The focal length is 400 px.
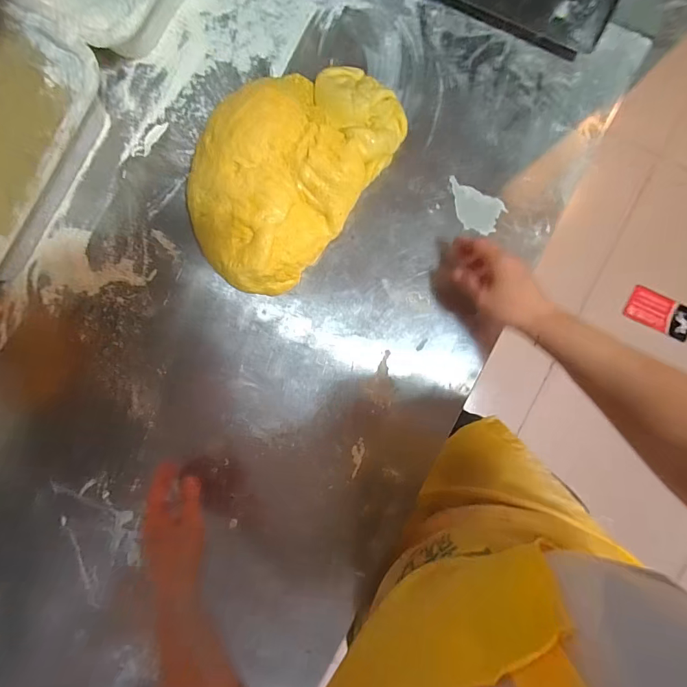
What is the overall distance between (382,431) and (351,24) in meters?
0.536

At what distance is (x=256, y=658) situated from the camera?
20.09 inches

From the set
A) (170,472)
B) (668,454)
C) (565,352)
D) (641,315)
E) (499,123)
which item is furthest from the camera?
(641,315)

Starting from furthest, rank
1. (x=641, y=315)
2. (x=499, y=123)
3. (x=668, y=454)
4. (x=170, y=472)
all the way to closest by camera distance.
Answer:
(x=641, y=315)
(x=499, y=123)
(x=170, y=472)
(x=668, y=454)

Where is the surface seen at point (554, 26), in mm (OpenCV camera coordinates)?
(262, -394, 496)

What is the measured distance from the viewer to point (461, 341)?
20.10 inches

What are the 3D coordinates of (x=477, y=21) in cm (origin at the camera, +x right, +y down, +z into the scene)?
(17.5, -42.0, 52.0)

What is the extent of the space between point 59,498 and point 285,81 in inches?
23.30

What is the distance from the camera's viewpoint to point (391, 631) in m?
0.261

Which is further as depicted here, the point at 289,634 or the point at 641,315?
the point at 641,315

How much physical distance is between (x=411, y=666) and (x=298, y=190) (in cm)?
44.4

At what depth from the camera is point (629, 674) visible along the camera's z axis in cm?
15.8

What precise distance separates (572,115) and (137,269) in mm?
600

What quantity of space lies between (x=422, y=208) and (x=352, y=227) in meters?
0.093

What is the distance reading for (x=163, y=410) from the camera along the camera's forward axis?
52.8 centimetres

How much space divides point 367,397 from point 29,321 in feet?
1.518

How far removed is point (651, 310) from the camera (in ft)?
3.810

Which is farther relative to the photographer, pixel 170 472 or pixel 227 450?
pixel 227 450

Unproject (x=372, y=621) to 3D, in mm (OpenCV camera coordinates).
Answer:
(22, 204, 292)

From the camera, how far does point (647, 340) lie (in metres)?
1.895

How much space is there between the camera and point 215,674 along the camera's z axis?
366mm

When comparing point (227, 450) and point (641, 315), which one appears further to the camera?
point (641, 315)

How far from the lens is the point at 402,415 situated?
51.6 cm
